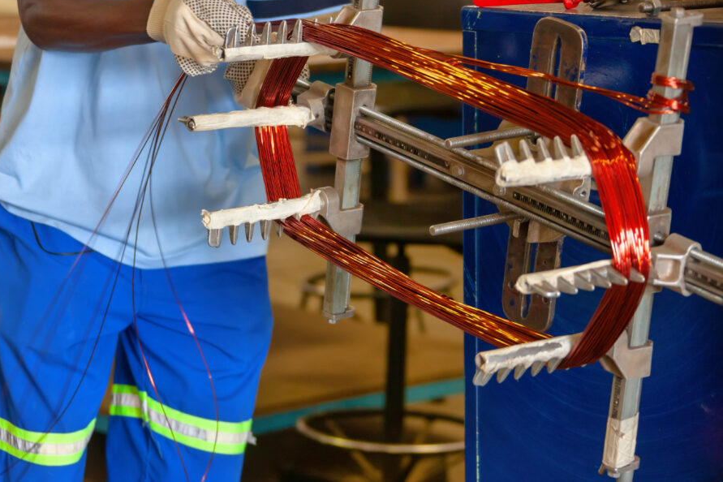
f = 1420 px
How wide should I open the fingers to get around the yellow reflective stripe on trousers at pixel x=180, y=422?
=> 5 cm
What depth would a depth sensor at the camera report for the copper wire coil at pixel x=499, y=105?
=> 191 cm
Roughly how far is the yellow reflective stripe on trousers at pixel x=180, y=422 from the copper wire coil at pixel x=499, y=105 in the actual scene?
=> 110 cm
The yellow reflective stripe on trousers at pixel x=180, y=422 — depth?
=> 272 cm
